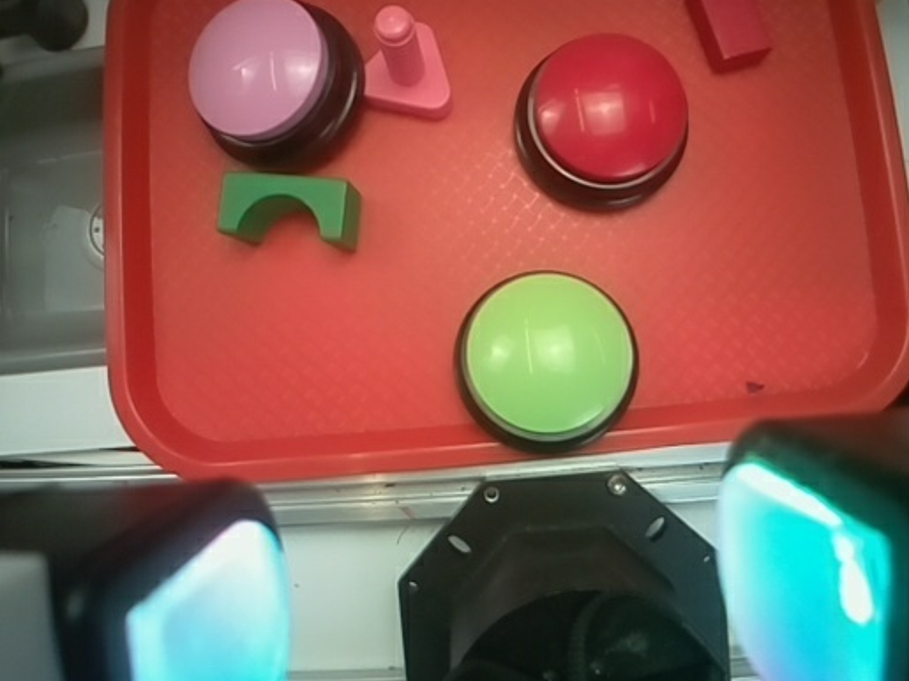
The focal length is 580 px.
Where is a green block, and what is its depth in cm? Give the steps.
Position in the image: (256, 200)
Endpoints: (221, 205), (358, 215)
Apparent size = sqrt((358 - 221)^2 + (215 - 205)^2) = 137 px
Physical size ≈ 6.3 cm
Distance from the camera = focal length * physical size / apparent size = 580 * 6.3 / 137 = 26.7 cm
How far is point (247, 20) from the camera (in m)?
0.264
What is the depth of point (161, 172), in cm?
29.6
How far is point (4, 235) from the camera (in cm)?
29.3
